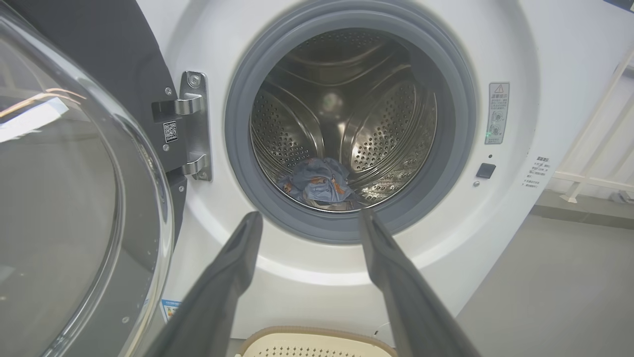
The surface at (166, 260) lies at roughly 16 cm from the camera.
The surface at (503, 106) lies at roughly 28 cm from the camera.
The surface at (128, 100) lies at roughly 18 cm from the camera.
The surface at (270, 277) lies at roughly 38 cm from the camera.
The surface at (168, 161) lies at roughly 24 cm from the camera.
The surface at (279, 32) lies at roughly 24 cm from the camera.
